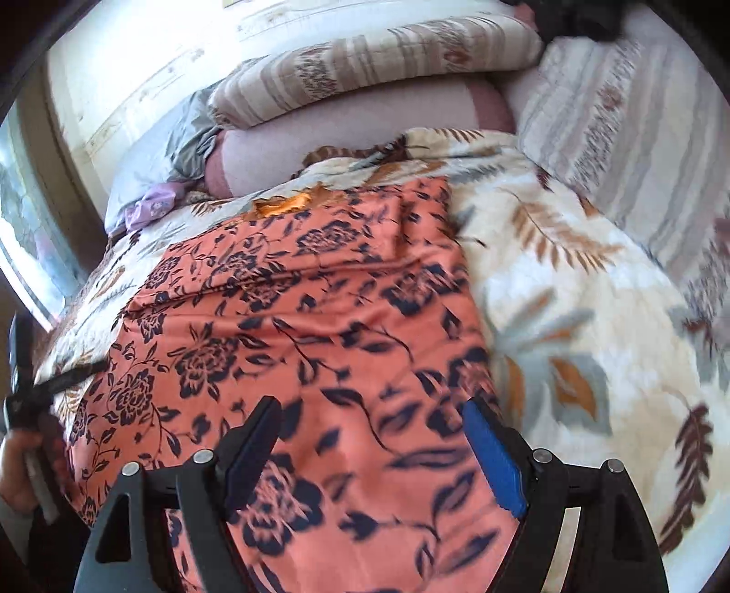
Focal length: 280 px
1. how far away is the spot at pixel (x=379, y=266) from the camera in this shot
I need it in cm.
Depth: 26.3 centimetres.
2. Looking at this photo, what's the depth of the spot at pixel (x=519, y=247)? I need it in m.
Depth: 0.244 metres.
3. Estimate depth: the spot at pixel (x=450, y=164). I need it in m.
It's roughly 0.438 metres from the lens.
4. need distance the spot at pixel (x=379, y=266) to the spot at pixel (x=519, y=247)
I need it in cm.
14.2 centimetres or so.
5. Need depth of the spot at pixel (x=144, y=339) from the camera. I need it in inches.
Approximately 10.4 inches.
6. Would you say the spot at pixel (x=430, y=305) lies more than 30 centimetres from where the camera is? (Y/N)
N
